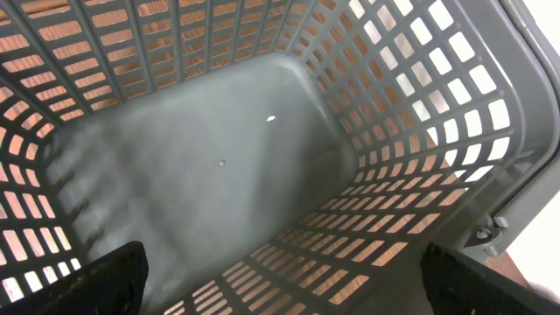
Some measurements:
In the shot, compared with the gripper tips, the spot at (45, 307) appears lower.
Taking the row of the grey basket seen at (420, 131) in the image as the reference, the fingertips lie below it.
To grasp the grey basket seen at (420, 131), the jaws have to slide right.
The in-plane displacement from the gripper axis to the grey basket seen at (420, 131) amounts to 17 cm to the right and 5 cm down.
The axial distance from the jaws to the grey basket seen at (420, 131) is 25 cm.
